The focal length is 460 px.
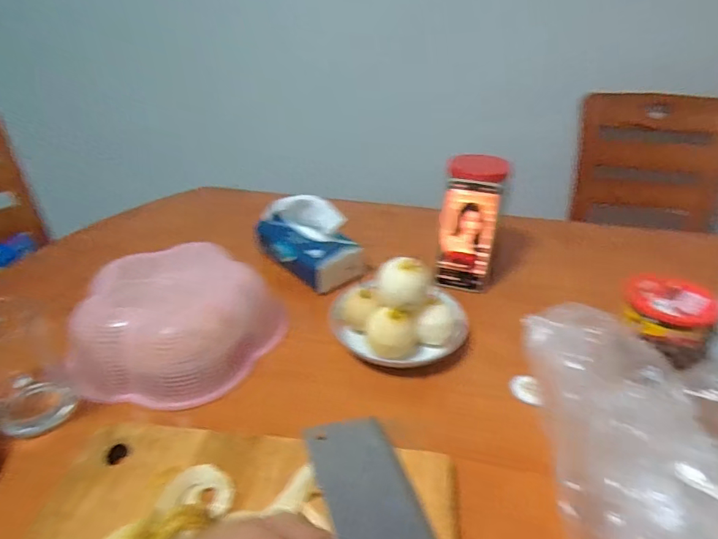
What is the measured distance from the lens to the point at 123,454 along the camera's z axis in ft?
1.467

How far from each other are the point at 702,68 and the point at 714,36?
0.081 m

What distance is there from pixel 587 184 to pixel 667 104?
27.6 centimetres

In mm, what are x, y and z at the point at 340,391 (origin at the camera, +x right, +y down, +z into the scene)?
(-21, 137, 519)

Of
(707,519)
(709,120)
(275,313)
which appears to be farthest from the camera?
(709,120)

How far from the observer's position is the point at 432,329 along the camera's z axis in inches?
22.59

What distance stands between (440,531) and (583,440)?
0.144 meters

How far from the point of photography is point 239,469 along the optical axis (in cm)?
42.6

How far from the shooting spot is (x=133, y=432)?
0.476 metres

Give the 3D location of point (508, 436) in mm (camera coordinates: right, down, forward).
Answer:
(159, 178, 493)

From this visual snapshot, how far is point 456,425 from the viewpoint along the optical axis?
502mm

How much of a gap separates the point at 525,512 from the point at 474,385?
14.9 centimetres

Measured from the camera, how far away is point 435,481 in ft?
1.389

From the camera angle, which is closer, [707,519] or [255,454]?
[707,519]

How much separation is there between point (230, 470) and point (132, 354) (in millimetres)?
200

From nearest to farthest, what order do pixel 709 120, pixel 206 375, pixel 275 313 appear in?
pixel 206 375
pixel 275 313
pixel 709 120

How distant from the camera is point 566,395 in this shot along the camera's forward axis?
34.3 cm

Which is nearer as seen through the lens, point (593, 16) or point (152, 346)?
point (152, 346)

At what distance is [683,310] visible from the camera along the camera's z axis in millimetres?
555

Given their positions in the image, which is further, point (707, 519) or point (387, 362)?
point (387, 362)

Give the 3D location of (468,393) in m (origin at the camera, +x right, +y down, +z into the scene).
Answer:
(0.128, 0.144, 0.538)

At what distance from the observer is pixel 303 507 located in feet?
1.301
